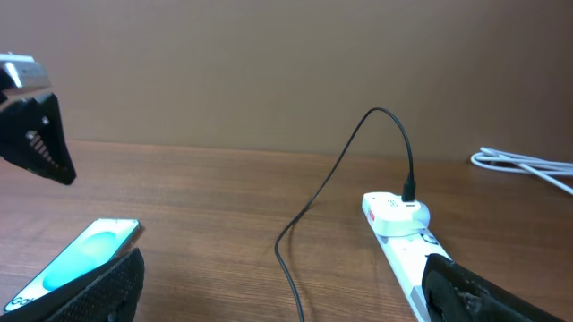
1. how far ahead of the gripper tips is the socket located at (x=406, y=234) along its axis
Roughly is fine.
Approximately 0.21 metres
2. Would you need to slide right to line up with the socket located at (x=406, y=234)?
Yes
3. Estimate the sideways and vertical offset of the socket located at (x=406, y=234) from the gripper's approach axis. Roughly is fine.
0.15 metres to the right / 0.16 metres down
